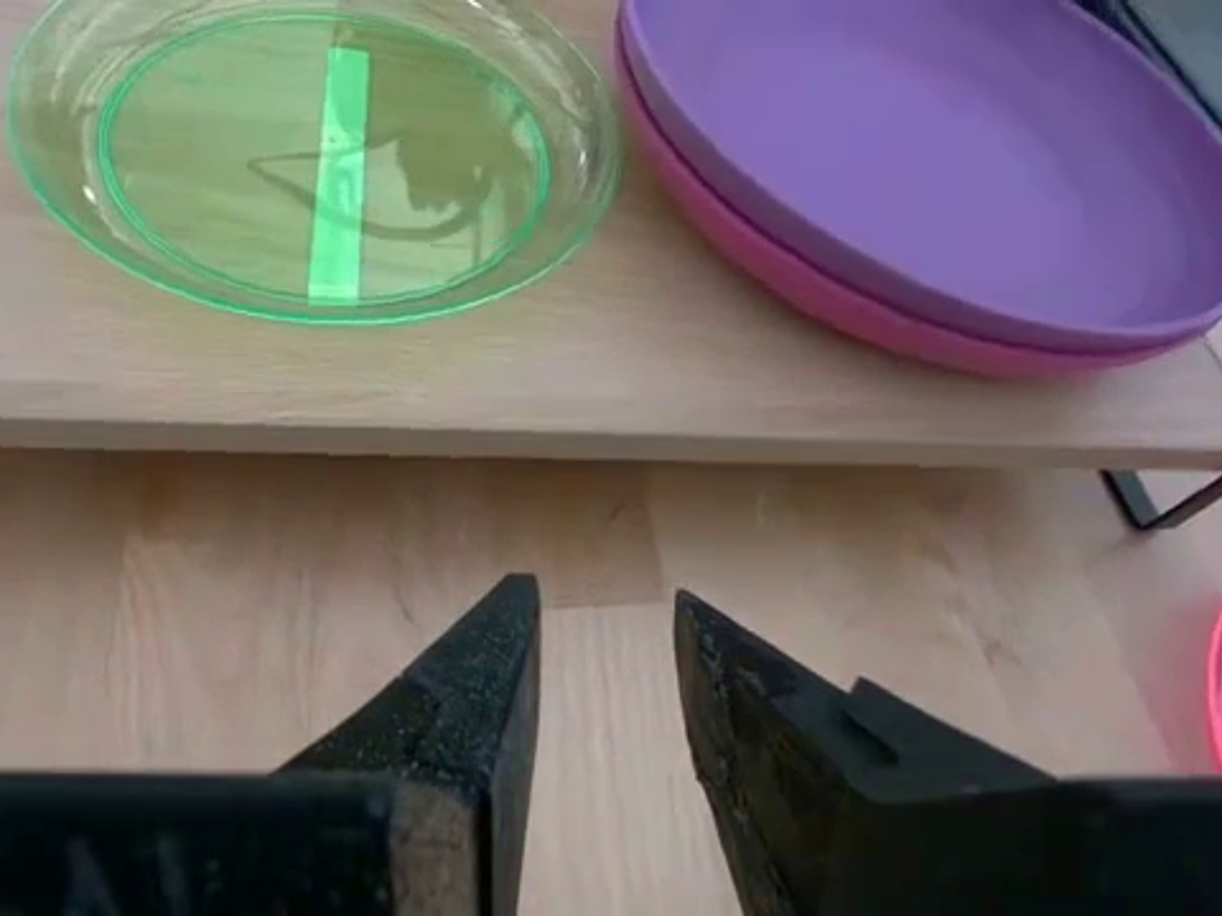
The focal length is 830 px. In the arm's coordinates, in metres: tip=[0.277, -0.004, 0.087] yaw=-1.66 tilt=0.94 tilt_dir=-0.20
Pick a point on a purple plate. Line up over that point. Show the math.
Purple plate: pixel (950, 141)
Going straight down, the gripper lands at: (526, 719)
Offset right in the picture ≈ 0.138 m
Offset up in the picture ≈ 0.189 m
Picture right, in the arm's axes = (cos(yaw), sin(yaw)) = (cos(-1.66), sin(-1.66)) = (-0.089, -0.996)
Picture up, in the arm's axes = (-sin(yaw), cos(yaw)) = (0.996, -0.089)
Move = offset right · picture right + offset up · picture up = 0.138 · (-0.089, -0.996) + 0.189 · (0.996, -0.089) = (0.176, -0.154) m
New position = tip + move = (0.277, -0.004) + (0.176, -0.154) = (0.453, -0.158) m
Length of the move = √(0.176² + (-0.154)²) = 0.234 m
Lined up to begin with (within 0.02 m)? 0.234 ≥ 0.02, so no
